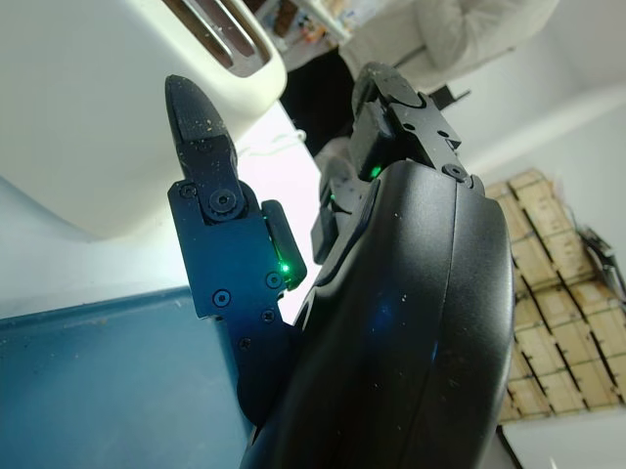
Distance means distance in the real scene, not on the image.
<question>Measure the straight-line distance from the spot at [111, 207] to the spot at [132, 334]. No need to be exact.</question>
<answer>0.09 m</answer>
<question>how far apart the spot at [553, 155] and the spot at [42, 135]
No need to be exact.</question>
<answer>3.56 m</answer>
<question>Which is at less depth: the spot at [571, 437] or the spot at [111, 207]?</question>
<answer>The spot at [111, 207]</answer>
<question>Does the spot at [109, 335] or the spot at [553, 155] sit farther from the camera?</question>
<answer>The spot at [553, 155]</answer>
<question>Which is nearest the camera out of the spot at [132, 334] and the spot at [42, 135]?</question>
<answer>The spot at [42, 135]</answer>
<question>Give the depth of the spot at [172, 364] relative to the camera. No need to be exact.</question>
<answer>0.21 m</answer>
